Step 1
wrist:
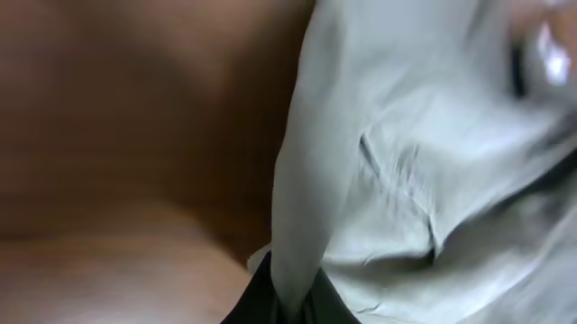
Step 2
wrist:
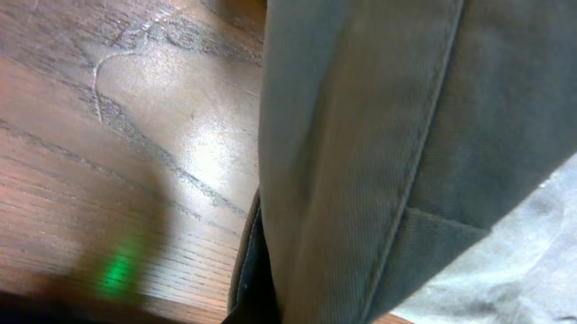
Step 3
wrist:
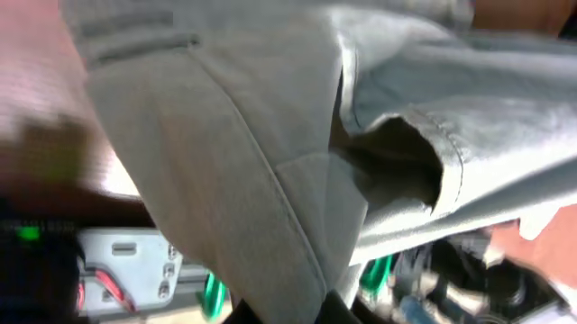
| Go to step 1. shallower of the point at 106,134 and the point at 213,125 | The point at 106,134 |
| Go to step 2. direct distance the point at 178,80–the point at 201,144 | 2.7 cm |
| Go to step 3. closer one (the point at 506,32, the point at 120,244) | The point at 120,244 |
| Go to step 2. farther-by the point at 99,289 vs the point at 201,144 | 5.2 cm |
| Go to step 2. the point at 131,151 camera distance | 11.8 cm |
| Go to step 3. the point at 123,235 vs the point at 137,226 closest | The point at 123,235 |
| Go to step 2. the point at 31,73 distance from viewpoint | 9.6 cm |
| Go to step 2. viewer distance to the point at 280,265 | 7.4 cm |
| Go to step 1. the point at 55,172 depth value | 12.5 cm |
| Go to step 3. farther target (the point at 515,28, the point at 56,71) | The point at 515,28 |
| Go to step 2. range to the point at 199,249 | 15.8 cm |
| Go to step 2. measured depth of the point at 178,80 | 10.3 cm |
